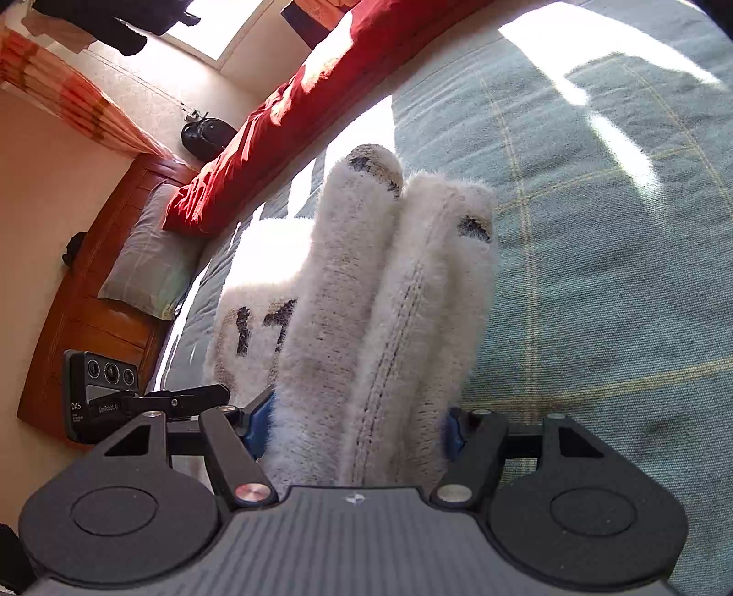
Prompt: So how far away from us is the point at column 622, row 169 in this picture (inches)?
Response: Relative to the camera, the point at column 622, row 169 sits at a depth of 6.6 inches.

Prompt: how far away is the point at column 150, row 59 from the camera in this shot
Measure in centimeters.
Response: Along the camera's viewing axis, the point at column 150, row 59 is 161.0 centimeters out.

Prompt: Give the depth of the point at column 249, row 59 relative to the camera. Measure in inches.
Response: The camera is separated from the point at column 249, row 59 by 75.1 inches.

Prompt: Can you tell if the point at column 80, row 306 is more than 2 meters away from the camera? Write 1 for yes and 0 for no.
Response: 0

